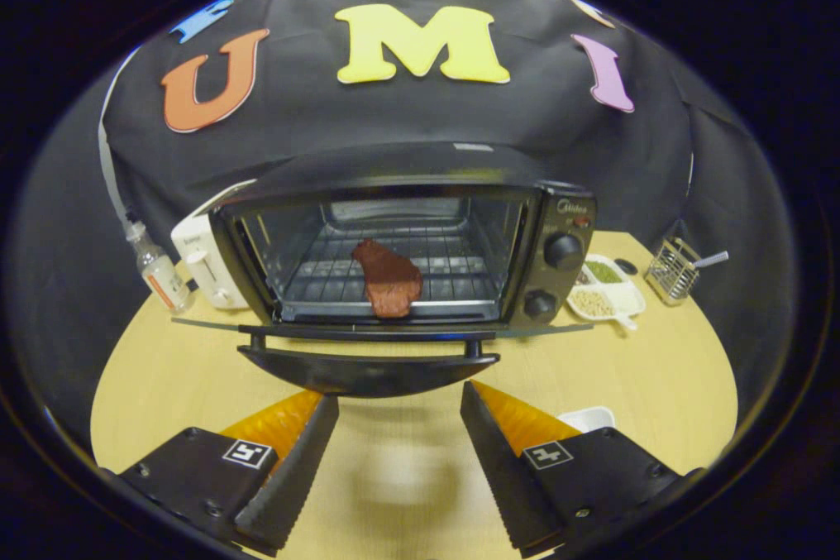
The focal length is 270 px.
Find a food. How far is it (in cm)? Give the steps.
Pixel: (391, 272)
Endpoints: (365, 284), (416, 266)
Size in the image = sqrt((416 - 365)**2 + (284 - 266)**2) = 54 px
Real size ~ 5.8 cm
Distance from the camera = focal length * real size / size in the image = 270 * 5.8 / 54 = 29.0 cm
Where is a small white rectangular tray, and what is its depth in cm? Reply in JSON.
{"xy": [622, 294], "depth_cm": 29.9}
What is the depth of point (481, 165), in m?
0.206
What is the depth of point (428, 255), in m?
0.343
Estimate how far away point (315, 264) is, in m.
0.328
